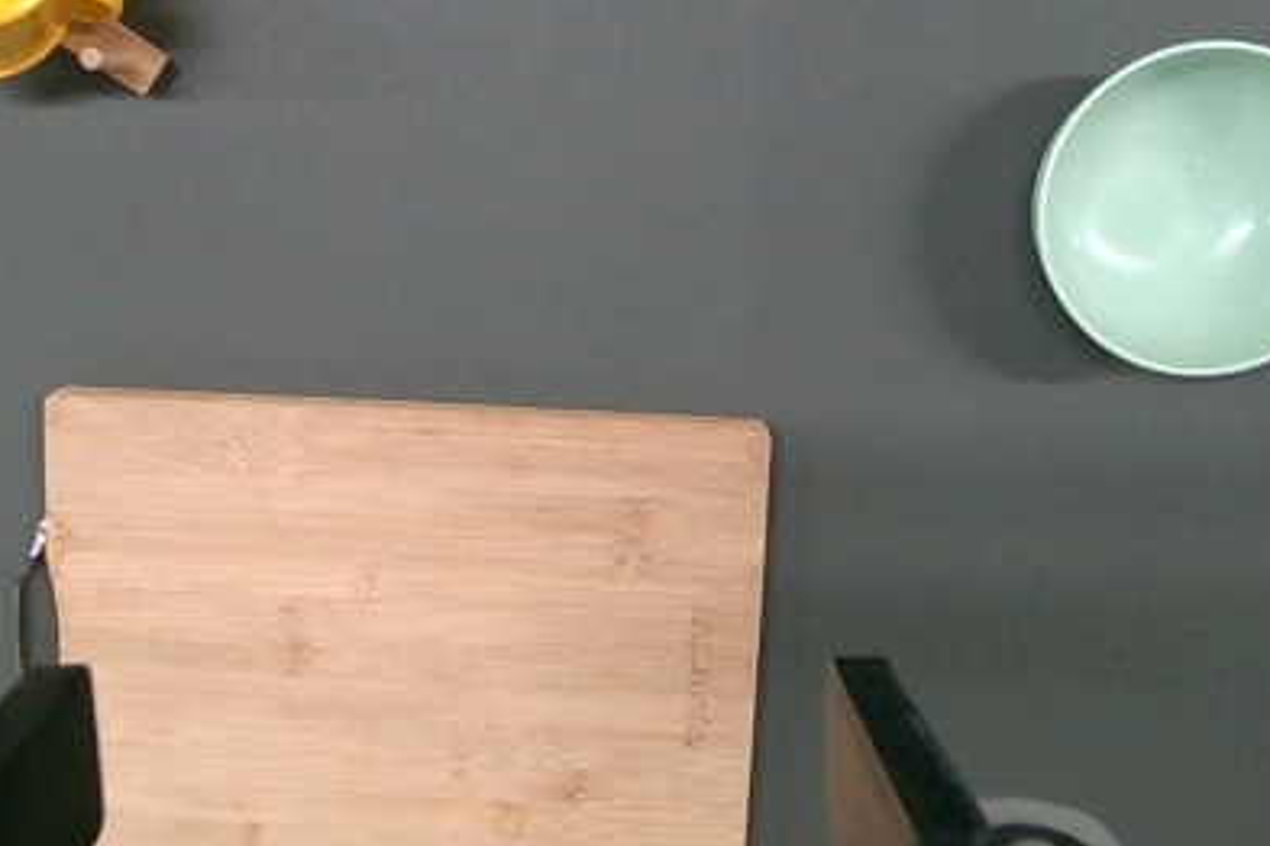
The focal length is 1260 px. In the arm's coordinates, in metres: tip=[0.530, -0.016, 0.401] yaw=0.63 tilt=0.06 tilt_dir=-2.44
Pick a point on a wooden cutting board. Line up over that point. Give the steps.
Wooden cutting board: pixel (412, 650)
Going straight down, the gripper lands at: (577, 322)
Error right in the picture ~ -0.078 m
Error up in the picture ~ -0.151 m
Picture right, in the arm's axes = (cos(yaw), sin(yaw)) = (cos(0.63), sin(0.63)) = (0.808, 0.589)
Picture up, in the arm's axes = (-sin(yaw), cos(yaw)) = (-0.589, 0.808)
Move = error right * picture right + error up * picture up = -0.078 * (0.808, 0.589) + (-0.151) * (-0.589, 0.808) = (0.026, -0.168) m
Target = tip + move = (0.530, -0.016) + (0.026, -0.168) = (0.556, -0.184) m
Length of the move = sqrt(0.026**2 + (-0.168)**2) = 0.170 m
Lined up before moving (within 0.02 m)? 0.170 >= 0.02, so no
